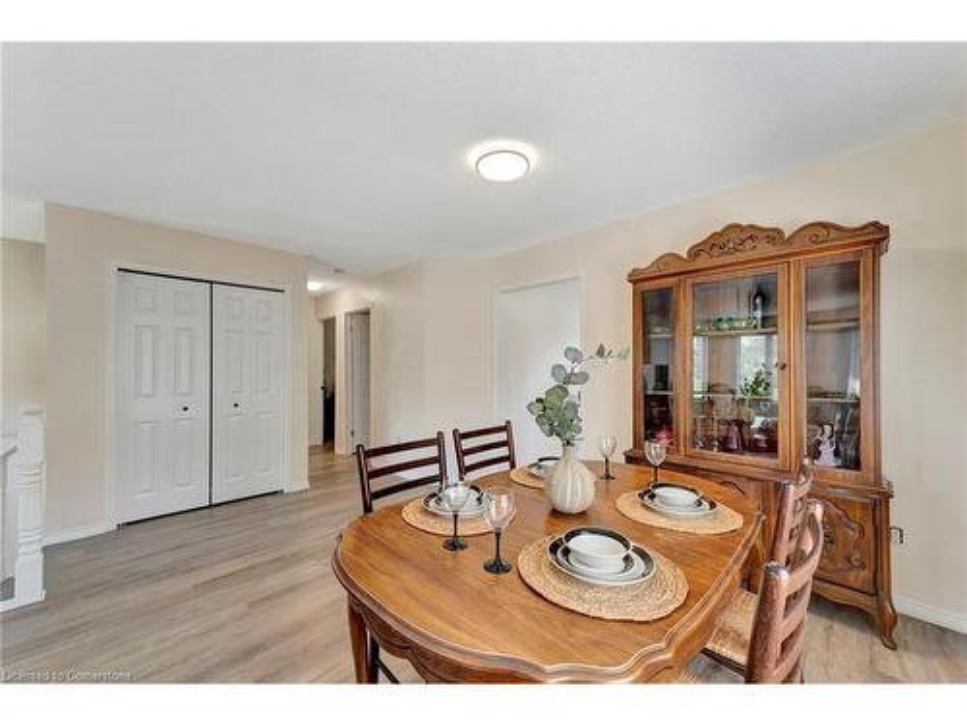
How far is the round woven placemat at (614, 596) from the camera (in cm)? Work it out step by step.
Edges: (517, 570), (689, 588)
Actual span ≈ 37.4 cm
Span in the image = sqrt((689 - 517)^2 + (588 - 570)^2) = 173 px
Focal length ≈ 400 px
Distance from the camera = focal length * actual span / span in the image = 400 * 37.4 / 173 = 86.5 cm
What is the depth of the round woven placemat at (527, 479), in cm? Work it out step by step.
Edges: (510, 471), (544, 487)
Actual span ≈ 16.2 cm
Span in the image = sqrt((544 - 510)^2 + (487 - 471)^2) = 38 px
Distance from the camera = focal length * actual span / span in the image = 400 * 16.2 / 38 = 170.5 cm
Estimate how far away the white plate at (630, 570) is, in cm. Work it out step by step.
Edges: (549, 559), (656, 567)
Actual span ≈ 25.1 cm
Span in the image = sqrt((656 - 549)^2 + (567 - 559)^2) = 107 px
Distance from the camera = focal length * actual span / span in the image = 400 * 25.1 / 107 = 93.8 cm
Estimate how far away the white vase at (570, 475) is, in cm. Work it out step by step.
Edges: (570, 444), (570, 515)
Actual span ≈ 23.6 cm
Span in the image = 515 - 444 = 71 px
Distance from the camera = focal length * actual span / span in the image = 400 * 23.6 / 71 = 133.0 cm
